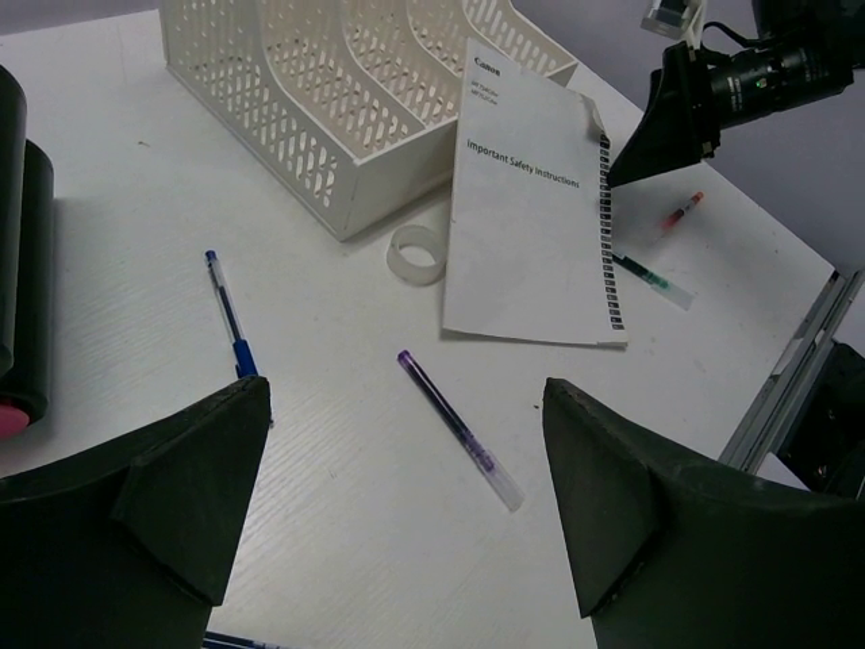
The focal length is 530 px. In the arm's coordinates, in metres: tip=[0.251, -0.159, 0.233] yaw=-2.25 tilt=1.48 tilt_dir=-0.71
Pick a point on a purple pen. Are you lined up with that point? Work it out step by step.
Purple pen: at (493, 472)
Going straight down, the gripper lands at: (310, 550)
Gap right in the picture ≈ 0.126 m
Gap up in the picture ≈ 0.061 m
Picture right, in the arm's axes = (cos(yaw), sin(yaw)) = (cos(-2.25), sin(-2.25)) = (-0.628, -0.778)
Picture up, in the arm's axes = (-sin(yaw), cos(yaw)) = (0.778, -0.628)
Move = gap right × picture right + gap up × picture up = 0.126 × (-0.628, -0.778) + 0.061 × (0.778, -0.628) = (-0.032, -0.136) m
New position = tip + move = (0.251, -0.159) + (-0.032, -0.136) = (0.219, -0.295) m
Length of the move = √((-0.032)² + (-0.136)²) = 0.140 m
Lined up (within 0.02 m)? 0.140 ≥ 0.02, so no
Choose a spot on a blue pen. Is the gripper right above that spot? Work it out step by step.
Blue pen: at (245, 365)
Going straight down, the gripper lands at: (310, 550)
Gap right in the picture ≈ -0.062 m
Gap up in the picture ≈ 0.116 m
Picture right, in the arm's axes = (cos(yaw), sin(yaw)) = (cos(-2.25), sin(-2.25)) = (-0.628, -0.778)
Picture up, in the arm's axes = (-sin(yaw), cos(yaw)) = (0.778, -0.628)
Move = gap right × picture right + gap up × picture up = -0.062 × (-0.628, -0.778) + 0.116 × (0.778, -0.628) = (0.129, -0.025) m
New position = tip + move = (0.251, -0.159) + (0.129, -0.025) = (0.380, -0.184) m
Length of the move = √(0.129² + (-0.025)²) = 0.131 m
Lined up (within 0.02 m)? 0.131 ≥ 0.02, so no
